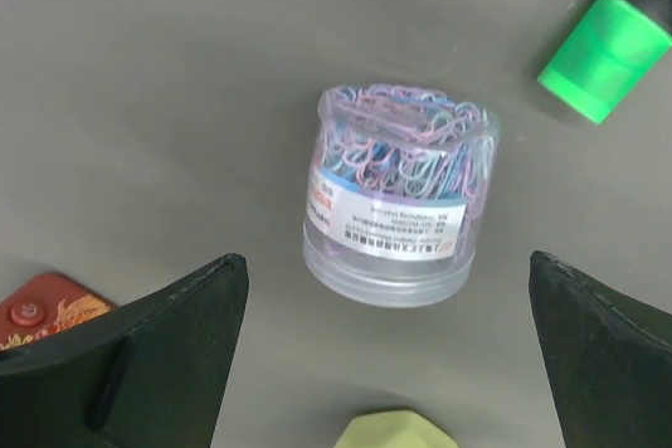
the green highlighter L/R	right
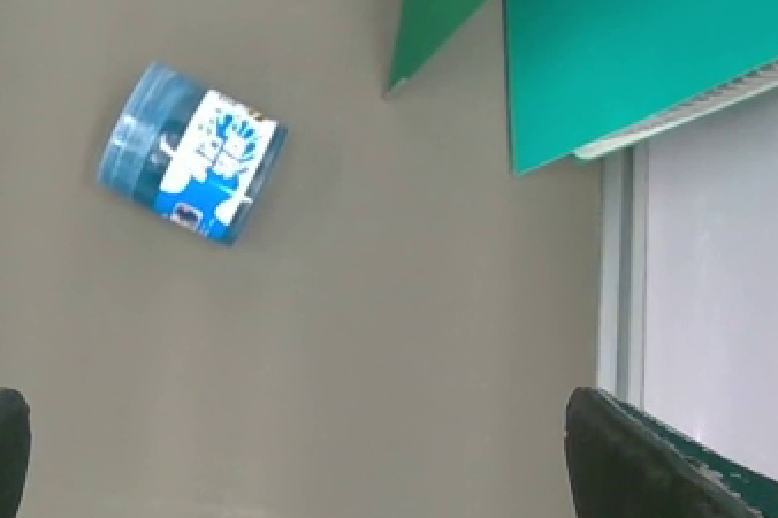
the blue roll L/R	left
